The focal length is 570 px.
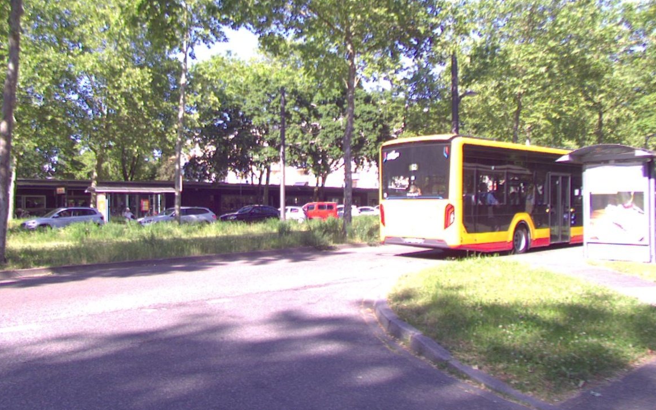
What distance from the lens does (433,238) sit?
49.3ft

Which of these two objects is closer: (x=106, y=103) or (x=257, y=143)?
(x=106, y=103)

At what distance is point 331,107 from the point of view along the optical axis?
56445 mm

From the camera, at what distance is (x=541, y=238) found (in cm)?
1793

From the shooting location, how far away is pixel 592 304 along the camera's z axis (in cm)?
821

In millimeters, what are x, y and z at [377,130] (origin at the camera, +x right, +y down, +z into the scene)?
(4725, -7183, 57400)

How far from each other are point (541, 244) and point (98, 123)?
33.2 m

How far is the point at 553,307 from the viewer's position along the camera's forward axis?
7.91 m

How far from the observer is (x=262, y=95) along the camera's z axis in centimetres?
5178

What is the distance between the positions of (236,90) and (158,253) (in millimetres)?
40806

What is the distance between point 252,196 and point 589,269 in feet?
190

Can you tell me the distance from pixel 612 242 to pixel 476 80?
15.6 metres

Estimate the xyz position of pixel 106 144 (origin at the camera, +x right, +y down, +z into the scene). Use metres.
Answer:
(-16.28, -4.31, 39.98)

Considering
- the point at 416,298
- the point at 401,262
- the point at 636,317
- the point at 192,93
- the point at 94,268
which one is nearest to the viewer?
the point at 636,317

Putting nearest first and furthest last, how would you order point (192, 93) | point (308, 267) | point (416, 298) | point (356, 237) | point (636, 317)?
1. point (636, 317)
2. point (416, 298)
3. point (308, 267)
4. point (356, 237)
5. point (192, 93)

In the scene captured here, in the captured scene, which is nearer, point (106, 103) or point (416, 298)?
point (416, 298)

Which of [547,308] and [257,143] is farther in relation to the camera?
[257,143]

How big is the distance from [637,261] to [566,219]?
477 centimetres

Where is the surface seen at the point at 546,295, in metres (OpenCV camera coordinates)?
(3.20, 1.30, 8.94)

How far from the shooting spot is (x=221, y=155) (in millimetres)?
51017

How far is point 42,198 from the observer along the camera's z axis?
58756mm

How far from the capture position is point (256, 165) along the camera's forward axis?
53549 mm

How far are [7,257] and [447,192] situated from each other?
10.8 meters
